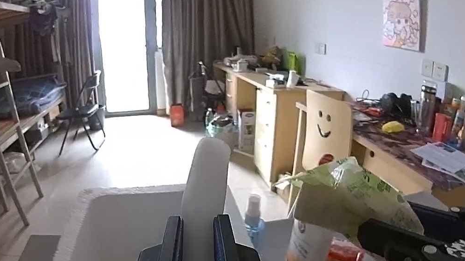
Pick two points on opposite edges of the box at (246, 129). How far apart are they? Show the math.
True span ≈ 37.7 cm
Edges: (246, 152), (247, 111)
Span in pixels = sqrt((247 - 246)^2 + (152 - 111)^2) = 41 px
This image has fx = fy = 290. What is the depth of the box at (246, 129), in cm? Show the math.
Distance = focal length * true span / span in pixels = 290 * 37.7 / 41 = 266.7 cm
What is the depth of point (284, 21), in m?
2.594
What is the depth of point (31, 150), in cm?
247.2
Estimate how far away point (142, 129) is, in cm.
330.2
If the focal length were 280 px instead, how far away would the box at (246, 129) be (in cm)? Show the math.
Distance = focal length * true span / span in pixels = 280 * 37.7 / 41 = 257.5 cm
